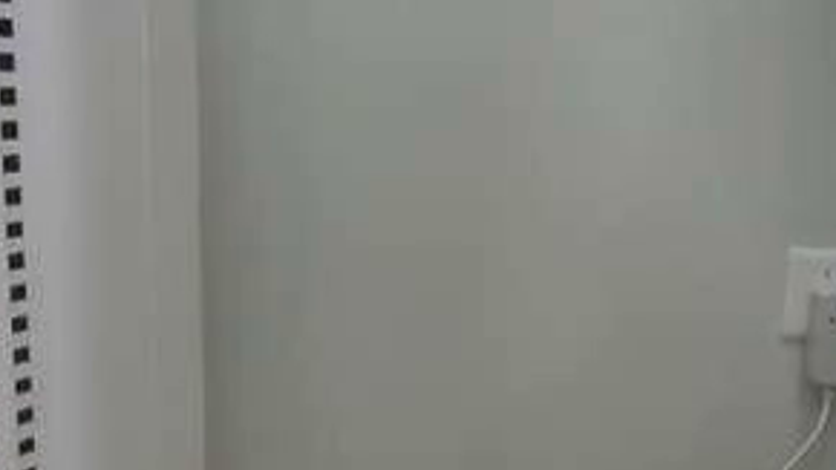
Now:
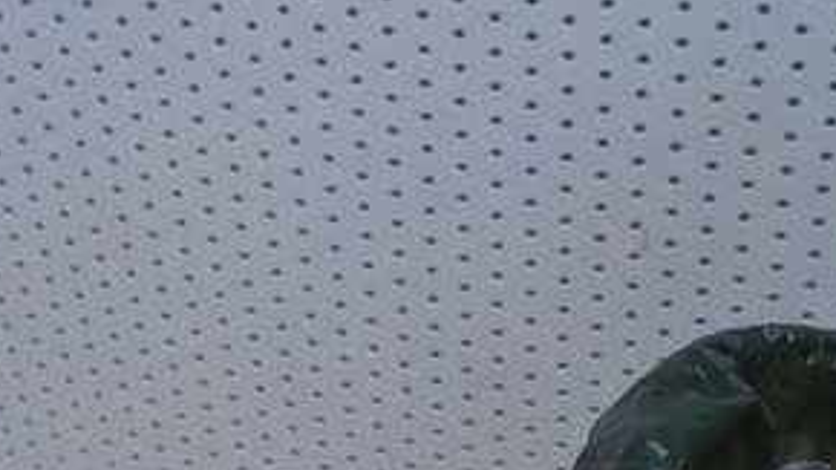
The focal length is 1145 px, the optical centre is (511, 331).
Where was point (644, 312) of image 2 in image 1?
out of view
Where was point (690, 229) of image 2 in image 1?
out of view
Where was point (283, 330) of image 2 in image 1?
out of view
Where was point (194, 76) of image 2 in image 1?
out of view
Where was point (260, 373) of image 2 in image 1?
out of view
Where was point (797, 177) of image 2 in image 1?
out of view
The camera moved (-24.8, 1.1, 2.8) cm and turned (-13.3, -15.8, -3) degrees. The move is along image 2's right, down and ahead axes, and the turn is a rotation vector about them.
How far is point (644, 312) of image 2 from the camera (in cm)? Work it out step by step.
In image 1: out of view, so can't triangulate
Depth: about 57.4 cm
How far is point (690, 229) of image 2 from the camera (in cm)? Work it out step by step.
In image 1: out of view, so can't triangulate
Depth: about 55.0 cm
